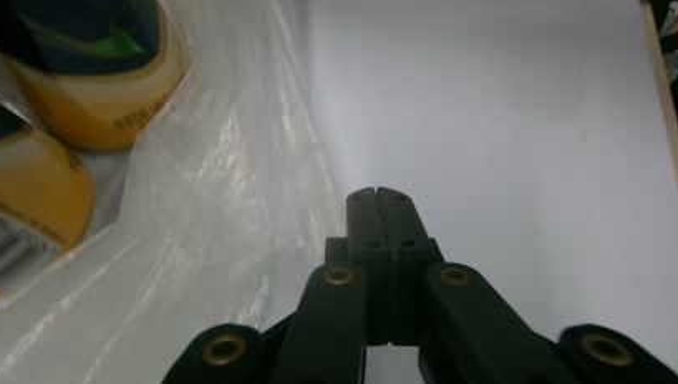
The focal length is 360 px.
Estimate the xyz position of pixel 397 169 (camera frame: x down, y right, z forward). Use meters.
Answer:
(-0.009, 0.022, 0.137)

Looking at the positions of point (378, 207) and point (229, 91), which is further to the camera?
point (229, 91)

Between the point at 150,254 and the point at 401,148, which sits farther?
the point at 401,148

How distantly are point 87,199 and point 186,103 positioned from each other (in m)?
0.052

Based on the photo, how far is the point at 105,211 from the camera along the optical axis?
0.398ft

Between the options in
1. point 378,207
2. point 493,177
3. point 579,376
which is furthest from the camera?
point 493,177

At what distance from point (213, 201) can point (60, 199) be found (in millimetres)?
44

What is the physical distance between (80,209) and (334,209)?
0.083m

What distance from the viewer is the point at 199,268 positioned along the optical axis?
116 mm

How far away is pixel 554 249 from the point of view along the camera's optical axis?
126 mm

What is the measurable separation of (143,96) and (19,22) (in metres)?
0.038

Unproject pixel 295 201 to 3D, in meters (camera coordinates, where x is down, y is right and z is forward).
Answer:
(0.003, -0.015, 0.129)

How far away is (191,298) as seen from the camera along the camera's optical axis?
0.112 metres

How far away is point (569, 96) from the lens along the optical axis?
0.160m

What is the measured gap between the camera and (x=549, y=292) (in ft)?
0.389

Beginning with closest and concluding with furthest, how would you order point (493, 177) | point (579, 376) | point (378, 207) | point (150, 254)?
1. point (579, 376)
2. point (378, 207)
3. point (150, 254)
4. point (493, 177)

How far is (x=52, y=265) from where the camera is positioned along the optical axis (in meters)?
0.108

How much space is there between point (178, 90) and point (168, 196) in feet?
0.155

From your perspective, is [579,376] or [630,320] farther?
[630,320]

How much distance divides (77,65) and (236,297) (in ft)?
0.274

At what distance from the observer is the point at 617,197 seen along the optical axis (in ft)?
0.449

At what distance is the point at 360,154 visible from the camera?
0.140m

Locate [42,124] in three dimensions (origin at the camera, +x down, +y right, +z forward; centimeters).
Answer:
(-2.3, -10.3, 12.5)
